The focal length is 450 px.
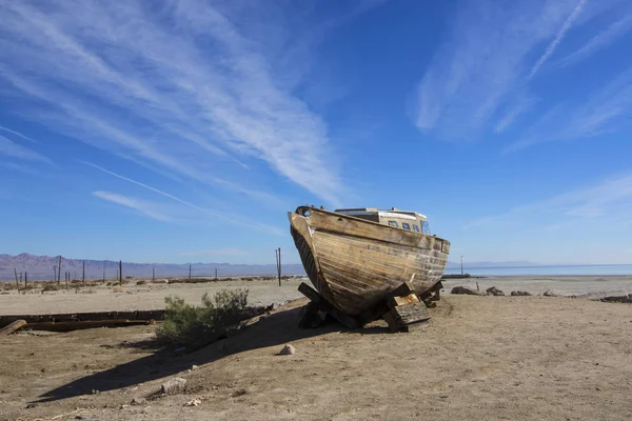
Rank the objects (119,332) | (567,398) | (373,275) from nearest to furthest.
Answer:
(567,398), (373,275), (119,332)

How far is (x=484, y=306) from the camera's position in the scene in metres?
13.6

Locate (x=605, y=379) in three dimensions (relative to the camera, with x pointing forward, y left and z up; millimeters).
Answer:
(5852, -3737, -2185)

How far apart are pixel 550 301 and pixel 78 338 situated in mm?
15737

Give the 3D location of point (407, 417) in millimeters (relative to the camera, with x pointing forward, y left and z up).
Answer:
(4895, -985, -2237)

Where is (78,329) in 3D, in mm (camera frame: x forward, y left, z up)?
(16734, 8779, -4419)

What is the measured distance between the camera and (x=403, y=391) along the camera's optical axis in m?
5.97

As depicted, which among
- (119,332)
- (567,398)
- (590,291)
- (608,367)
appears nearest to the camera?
(567,398)

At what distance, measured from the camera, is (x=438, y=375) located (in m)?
6.64

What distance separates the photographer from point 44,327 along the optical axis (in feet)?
55.5

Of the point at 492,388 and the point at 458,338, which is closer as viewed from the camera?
the point at 492,388

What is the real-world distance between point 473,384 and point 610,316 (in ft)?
24.9

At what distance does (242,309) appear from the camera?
13.6 metres

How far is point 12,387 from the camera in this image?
895cm

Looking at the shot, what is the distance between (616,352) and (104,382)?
9.32 m

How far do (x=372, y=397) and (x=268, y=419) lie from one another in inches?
55.2

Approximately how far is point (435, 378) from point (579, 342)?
3579mm

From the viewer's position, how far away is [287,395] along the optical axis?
20.4ft

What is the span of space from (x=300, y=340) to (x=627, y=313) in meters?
8.80

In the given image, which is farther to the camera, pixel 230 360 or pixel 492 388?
pixel 230 360

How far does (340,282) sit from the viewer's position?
10.1 metres

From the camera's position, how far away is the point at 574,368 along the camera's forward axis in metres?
6.51

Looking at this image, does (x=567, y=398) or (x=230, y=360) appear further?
(x=230, y=360)
